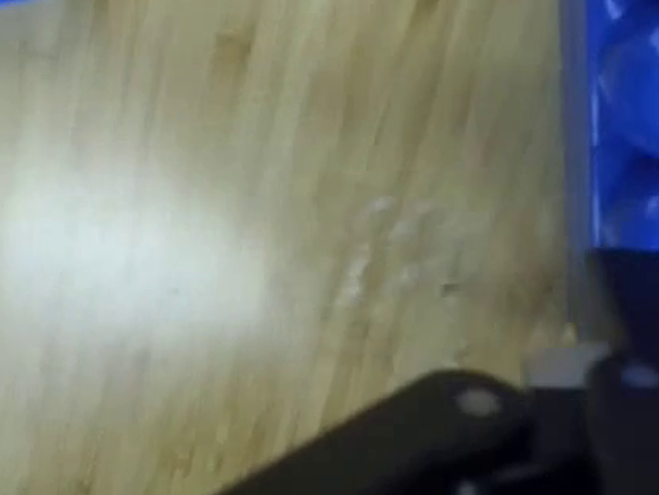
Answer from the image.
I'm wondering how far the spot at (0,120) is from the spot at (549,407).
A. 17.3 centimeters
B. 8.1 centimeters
A
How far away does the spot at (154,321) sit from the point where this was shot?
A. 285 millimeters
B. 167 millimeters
A
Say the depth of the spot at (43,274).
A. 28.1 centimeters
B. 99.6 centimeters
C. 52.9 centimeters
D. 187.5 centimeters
A
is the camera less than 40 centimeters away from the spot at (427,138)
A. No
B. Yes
B
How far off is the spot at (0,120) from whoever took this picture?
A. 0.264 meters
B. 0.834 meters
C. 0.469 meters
A
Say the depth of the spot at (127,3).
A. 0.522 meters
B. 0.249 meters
B
